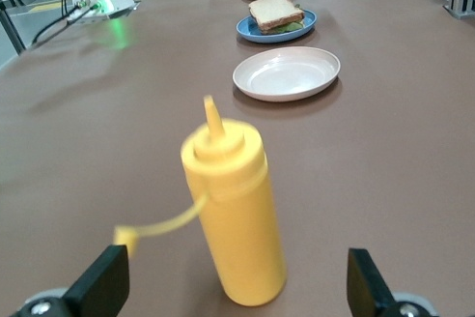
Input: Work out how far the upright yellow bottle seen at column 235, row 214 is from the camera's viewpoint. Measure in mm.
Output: 256
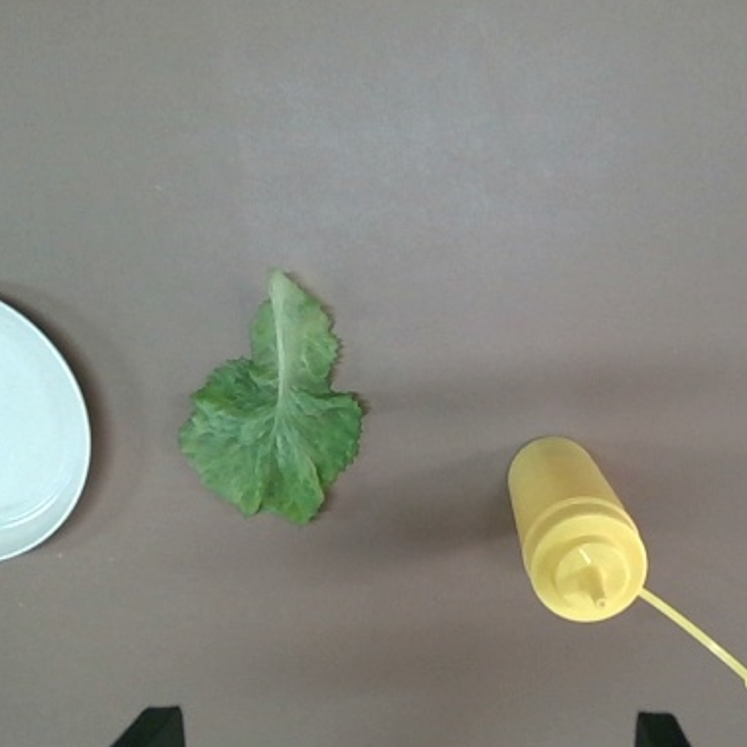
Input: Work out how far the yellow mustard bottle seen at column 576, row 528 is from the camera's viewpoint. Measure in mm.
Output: 393
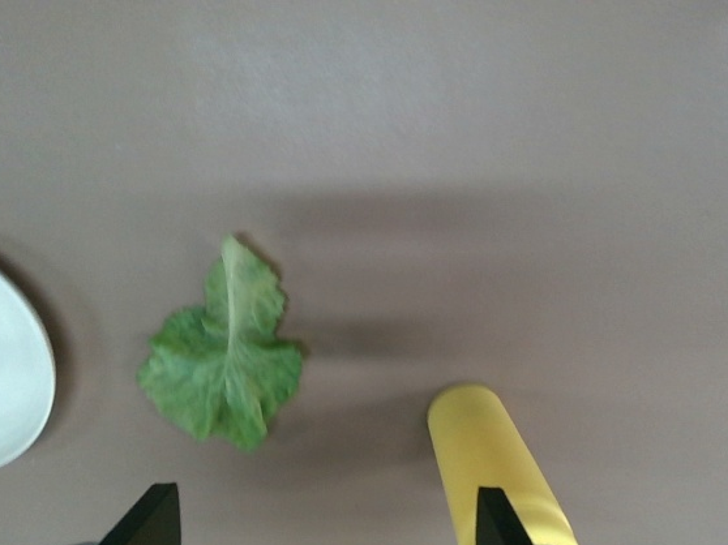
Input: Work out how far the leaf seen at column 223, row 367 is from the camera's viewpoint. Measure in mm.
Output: 385
